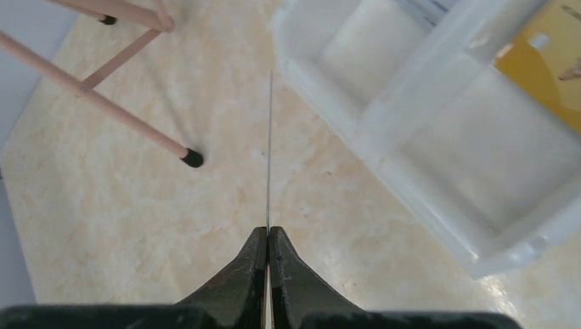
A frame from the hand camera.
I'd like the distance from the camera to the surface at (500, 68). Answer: 249 mm or so.
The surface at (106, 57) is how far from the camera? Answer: 574 mm, roughly.
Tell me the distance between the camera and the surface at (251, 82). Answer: Roughly 410 mm from the viewpoint.
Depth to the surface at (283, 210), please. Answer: Estimated at 393 mm.
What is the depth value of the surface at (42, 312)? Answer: The camera is 31 mm from the surface at (42, 312).
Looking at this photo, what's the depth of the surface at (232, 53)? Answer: Around 425 mm.
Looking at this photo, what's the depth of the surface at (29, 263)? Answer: 790 mm.
